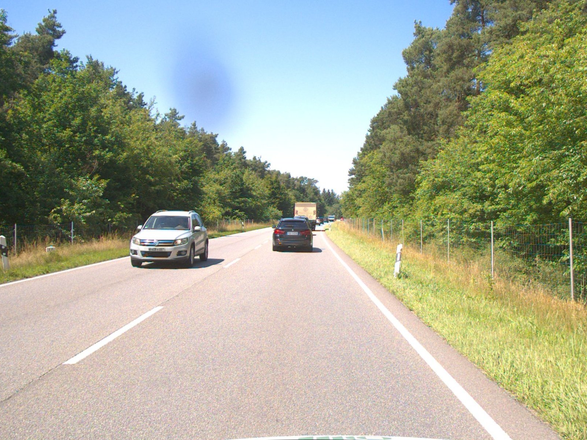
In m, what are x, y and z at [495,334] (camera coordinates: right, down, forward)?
(2.44, 1.33, 7.09)

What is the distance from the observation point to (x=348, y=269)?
17.8 meters

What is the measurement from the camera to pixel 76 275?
15222mm

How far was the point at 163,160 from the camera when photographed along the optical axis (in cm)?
4048

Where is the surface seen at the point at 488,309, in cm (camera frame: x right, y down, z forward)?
(320, 139, 961)

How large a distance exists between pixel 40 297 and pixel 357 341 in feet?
21.9

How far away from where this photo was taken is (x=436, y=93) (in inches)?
2113

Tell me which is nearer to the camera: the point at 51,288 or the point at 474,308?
the point at 474,308

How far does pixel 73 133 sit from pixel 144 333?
31.1 metres

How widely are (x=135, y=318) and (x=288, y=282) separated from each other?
5736mm

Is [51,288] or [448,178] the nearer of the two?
[51,288]

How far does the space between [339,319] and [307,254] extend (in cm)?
1612

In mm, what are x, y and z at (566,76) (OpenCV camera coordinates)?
(5895, -2951, 12582)

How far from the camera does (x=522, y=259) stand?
1893 cm

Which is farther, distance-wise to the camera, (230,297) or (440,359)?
(230,297)

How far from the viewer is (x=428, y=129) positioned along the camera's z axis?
53.9 metres

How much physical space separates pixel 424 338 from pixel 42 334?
4.98 meters

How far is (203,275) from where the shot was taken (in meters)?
15.3

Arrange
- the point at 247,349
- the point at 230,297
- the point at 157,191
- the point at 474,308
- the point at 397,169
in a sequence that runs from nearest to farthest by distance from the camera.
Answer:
the point at 247,349 → the point at 474,308 → the point at 230,297 → the point at 157,191 → the point at 397,169

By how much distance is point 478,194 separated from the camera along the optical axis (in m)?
27.2

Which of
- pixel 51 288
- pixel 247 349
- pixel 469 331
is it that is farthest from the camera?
pixel 51 288

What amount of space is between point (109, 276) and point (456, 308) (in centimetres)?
921

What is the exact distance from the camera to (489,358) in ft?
20.3
